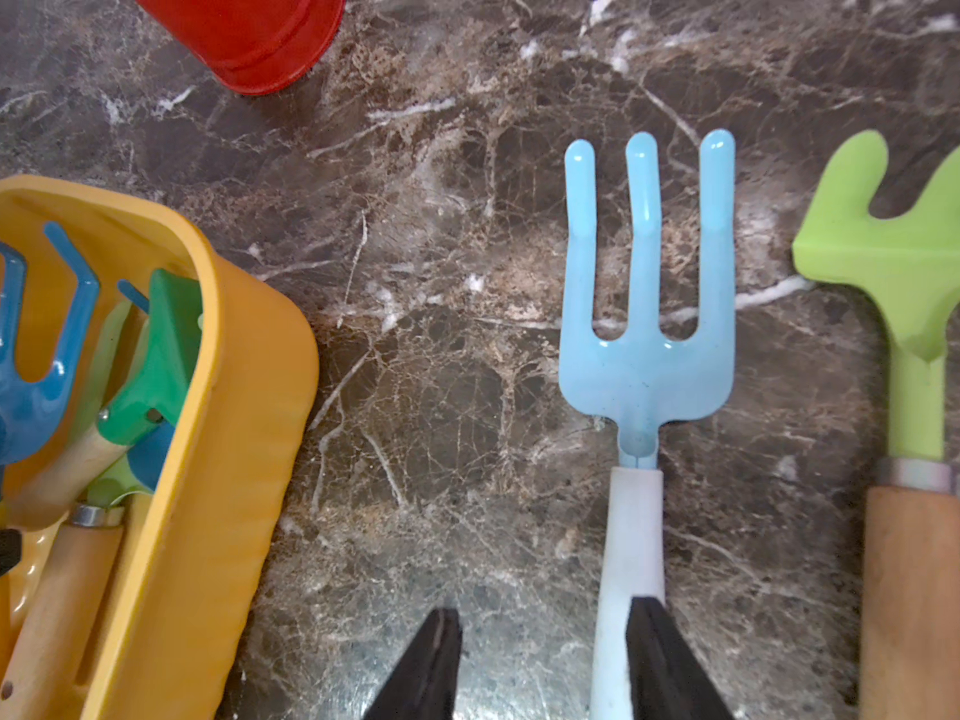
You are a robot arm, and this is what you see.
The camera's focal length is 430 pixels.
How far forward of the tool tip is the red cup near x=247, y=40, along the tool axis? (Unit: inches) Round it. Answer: 8
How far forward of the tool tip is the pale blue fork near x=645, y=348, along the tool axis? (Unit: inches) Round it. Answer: 4
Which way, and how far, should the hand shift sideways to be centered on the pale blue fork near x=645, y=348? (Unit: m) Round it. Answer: right: 0.04
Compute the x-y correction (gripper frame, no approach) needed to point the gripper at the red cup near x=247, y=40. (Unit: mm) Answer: left: 147, up: 136
